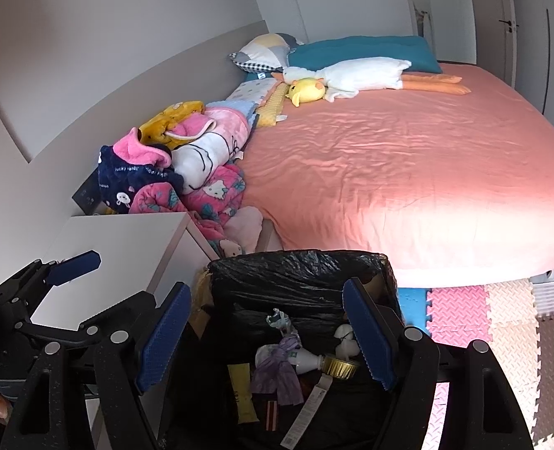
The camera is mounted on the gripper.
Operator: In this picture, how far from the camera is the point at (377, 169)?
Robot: 31.2 inches
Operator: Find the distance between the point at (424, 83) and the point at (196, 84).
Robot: 49.4 inches
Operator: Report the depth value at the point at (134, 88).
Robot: 30.9 inches
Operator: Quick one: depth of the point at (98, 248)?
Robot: 17.0 inches
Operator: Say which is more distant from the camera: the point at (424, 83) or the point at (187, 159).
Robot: the point at (424, 83)
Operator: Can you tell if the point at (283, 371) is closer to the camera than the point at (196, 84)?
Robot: yes
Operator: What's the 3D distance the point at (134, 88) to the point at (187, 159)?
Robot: 17.3 inches
